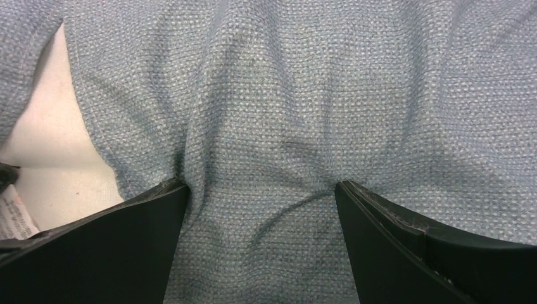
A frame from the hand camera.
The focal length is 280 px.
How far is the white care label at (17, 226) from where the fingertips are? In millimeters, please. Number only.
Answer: 131
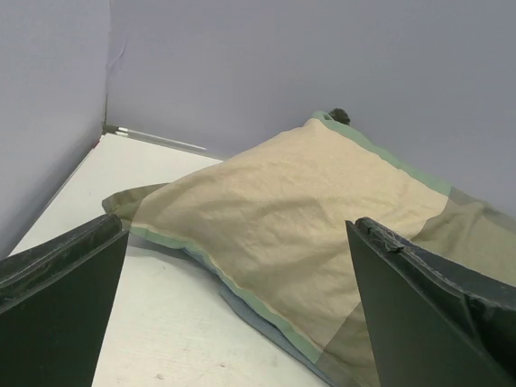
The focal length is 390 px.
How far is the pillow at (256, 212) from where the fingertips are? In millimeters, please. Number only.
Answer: 322
